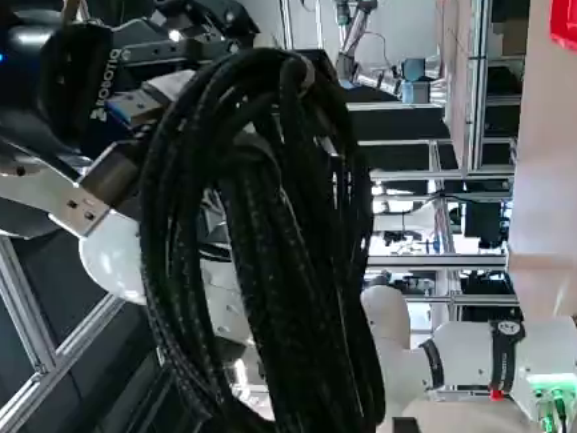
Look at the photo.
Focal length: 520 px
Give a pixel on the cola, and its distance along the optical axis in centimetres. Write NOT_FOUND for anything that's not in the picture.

NOT_FOUND

Point to the hanging coils. Write NOT_FOUND for anything that's not in the picture.

<273, 240>

depth of point <317, 345>

The camera sees point <317, 345> at a depth of 17.3 centimetres.

At what distance from the camera does point <561, 148> appear?

The distance from the camera to point <561, 148> comes out to 96.2 centimetres.

